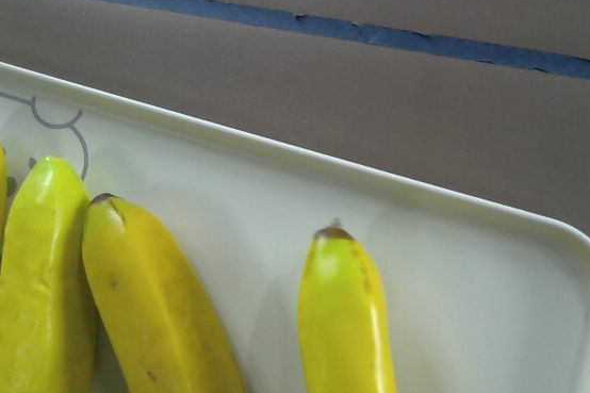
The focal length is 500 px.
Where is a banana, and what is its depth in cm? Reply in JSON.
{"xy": [344, 343], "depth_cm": 17.1}
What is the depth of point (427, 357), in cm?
20.7
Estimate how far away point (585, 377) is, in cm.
19.3
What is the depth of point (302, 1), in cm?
24.6
